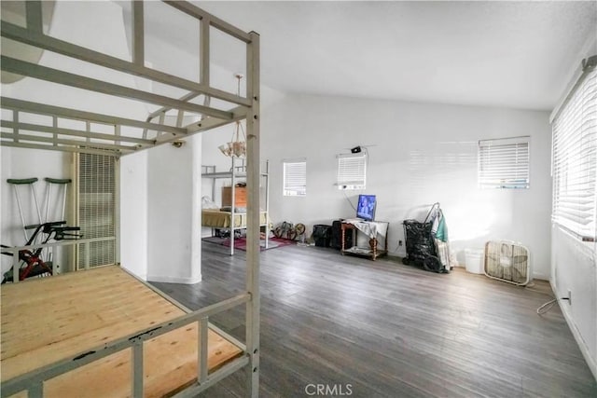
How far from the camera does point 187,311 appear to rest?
60.2 inches

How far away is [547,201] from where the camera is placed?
374 centimetres

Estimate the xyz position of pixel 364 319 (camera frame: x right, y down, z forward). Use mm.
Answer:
(672, 1230, 2568)

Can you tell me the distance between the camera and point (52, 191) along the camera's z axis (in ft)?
9.32

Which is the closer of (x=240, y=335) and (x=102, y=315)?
(x=102, y=315)

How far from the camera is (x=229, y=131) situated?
25.3ft

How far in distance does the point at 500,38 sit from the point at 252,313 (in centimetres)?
293

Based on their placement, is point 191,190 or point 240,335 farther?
point 191,190

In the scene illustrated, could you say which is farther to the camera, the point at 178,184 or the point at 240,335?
the point at 178,184

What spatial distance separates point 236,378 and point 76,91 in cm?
350

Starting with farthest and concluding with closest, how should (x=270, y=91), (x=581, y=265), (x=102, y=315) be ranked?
(x=270, y=91), (x=581, y=265), (x=102, y=315)

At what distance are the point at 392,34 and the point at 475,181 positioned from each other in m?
3.03

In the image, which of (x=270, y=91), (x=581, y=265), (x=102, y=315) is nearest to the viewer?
(x=102, y=315)

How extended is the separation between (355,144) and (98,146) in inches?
185

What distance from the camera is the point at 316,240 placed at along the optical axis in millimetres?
5973

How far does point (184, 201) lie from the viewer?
11.6 feet

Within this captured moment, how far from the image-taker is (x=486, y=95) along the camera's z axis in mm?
3533

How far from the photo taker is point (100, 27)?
313 centimetres

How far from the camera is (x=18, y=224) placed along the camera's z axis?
2.68 metres

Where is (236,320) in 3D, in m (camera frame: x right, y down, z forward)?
(-0.62, 1.21, 2.51)

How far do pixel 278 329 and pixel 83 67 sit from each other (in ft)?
12.1

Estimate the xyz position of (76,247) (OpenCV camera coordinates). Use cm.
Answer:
(-248, 54, 281)

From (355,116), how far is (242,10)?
339 centimetres
